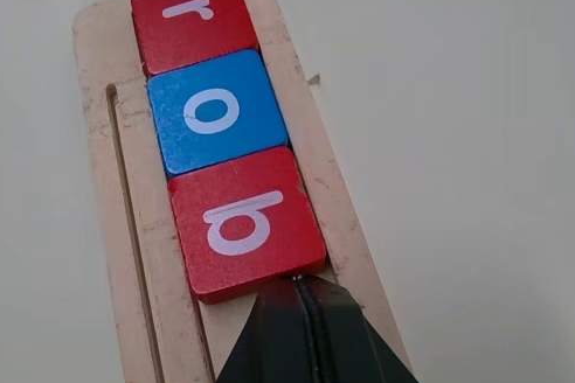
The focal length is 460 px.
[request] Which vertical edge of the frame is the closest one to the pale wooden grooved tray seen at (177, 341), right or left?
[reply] left
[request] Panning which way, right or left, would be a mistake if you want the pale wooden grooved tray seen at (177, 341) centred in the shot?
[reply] right
